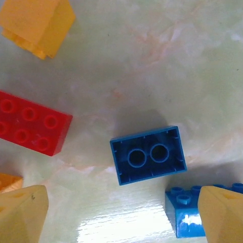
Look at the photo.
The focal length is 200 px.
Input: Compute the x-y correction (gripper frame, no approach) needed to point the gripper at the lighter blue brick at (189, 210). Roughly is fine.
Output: Right by 0.04 m and down by 0.04 m.
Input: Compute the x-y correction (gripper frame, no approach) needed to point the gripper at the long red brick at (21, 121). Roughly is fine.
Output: Left by 0.07 m and up by 0.00 m.
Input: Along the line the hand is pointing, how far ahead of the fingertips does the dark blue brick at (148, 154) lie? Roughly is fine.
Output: 0.05 m.
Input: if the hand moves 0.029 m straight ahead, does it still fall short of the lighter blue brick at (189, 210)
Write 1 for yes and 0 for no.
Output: 0
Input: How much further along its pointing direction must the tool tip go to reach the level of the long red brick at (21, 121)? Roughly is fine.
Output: 0.05 m.
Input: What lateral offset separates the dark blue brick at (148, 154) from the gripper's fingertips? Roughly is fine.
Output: Right by 0.02 m.
